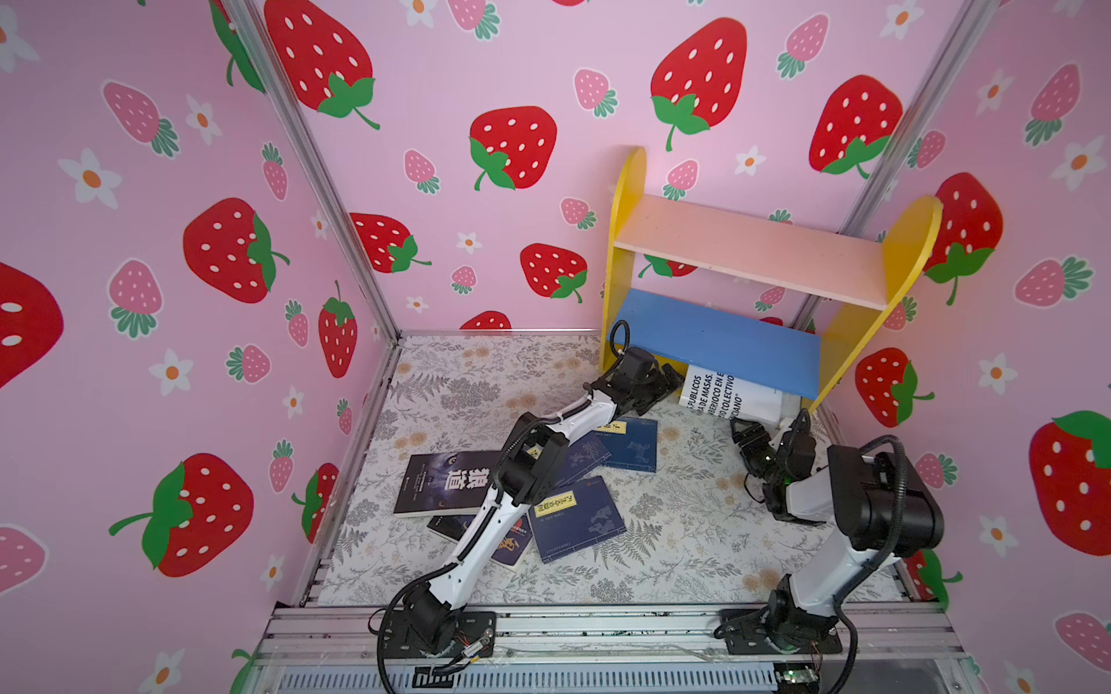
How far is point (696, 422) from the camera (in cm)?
104.7
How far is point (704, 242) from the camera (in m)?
0.83
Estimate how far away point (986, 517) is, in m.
0.69
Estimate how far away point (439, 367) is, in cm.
116.6
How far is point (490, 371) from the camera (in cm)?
115.4
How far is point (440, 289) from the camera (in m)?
1.16
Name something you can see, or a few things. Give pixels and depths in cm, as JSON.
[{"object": "black book white chinese title", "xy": [434, 484], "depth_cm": 91.6}]
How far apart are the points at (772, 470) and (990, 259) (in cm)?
49.3
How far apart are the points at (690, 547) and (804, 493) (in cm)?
27.0
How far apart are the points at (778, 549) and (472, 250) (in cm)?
97.6
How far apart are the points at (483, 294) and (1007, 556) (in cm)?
118.1
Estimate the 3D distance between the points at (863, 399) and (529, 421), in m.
0.81
